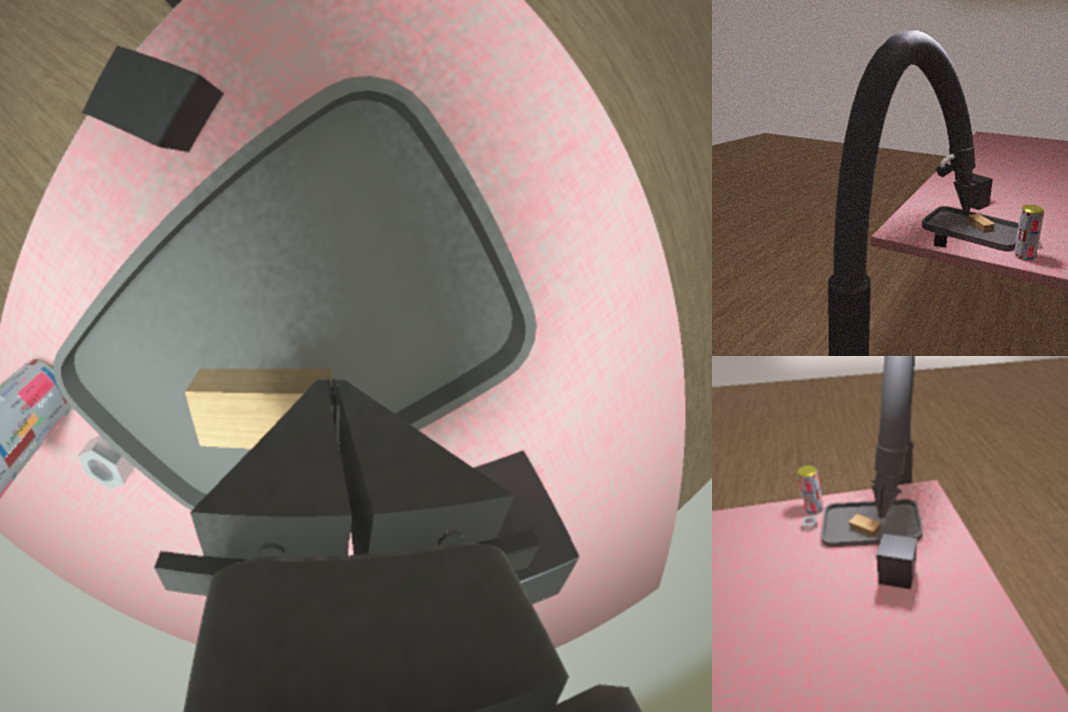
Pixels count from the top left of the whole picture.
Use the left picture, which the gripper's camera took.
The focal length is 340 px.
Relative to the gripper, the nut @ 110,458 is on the left.
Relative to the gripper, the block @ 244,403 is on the left.
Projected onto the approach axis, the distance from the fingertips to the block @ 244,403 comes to 2cm.
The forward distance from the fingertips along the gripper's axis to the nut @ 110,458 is 5cm.
